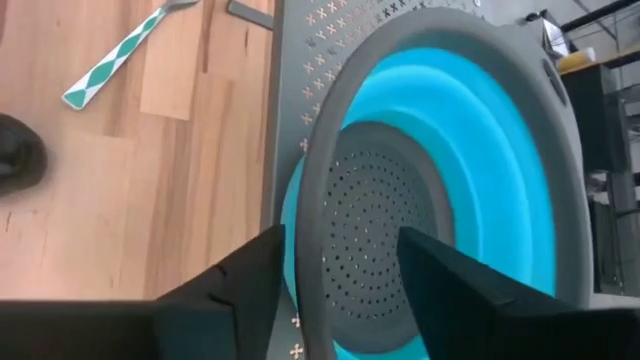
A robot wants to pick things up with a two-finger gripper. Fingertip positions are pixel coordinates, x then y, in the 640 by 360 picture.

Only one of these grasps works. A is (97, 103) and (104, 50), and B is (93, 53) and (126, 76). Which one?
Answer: B

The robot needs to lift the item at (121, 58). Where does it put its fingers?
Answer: [[72, 57], [127, 94]]

